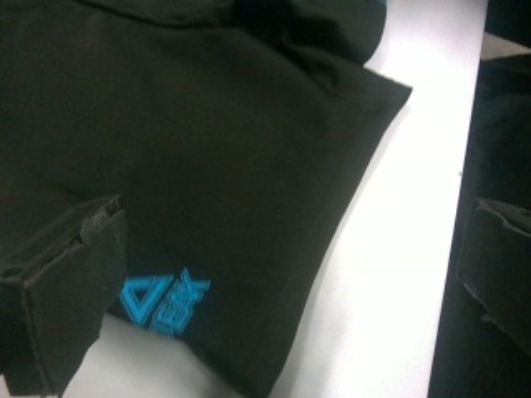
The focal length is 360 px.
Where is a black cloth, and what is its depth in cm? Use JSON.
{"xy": [204, 108], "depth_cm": 20.0}
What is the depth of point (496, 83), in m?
0.33
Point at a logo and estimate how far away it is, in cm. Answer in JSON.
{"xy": [158, 302], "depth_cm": 14.1}
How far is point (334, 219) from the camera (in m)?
0.18
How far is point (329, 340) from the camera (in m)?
0.15
